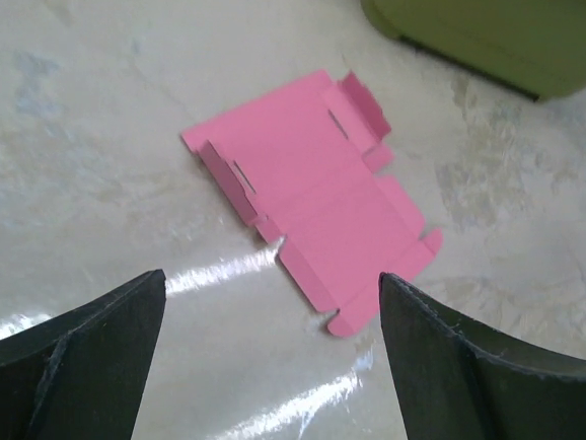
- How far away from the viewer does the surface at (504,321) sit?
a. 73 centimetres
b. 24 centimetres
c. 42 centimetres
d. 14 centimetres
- c.
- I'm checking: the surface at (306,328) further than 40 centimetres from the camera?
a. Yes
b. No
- b.
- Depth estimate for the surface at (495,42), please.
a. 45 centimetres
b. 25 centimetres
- a.
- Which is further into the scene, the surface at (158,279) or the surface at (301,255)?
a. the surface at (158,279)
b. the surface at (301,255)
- b.
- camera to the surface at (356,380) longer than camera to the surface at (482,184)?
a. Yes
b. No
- b.
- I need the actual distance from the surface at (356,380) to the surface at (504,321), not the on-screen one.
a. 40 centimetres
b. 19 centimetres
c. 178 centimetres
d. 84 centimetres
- b.
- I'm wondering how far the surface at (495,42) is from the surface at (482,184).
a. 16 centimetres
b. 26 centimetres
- a.
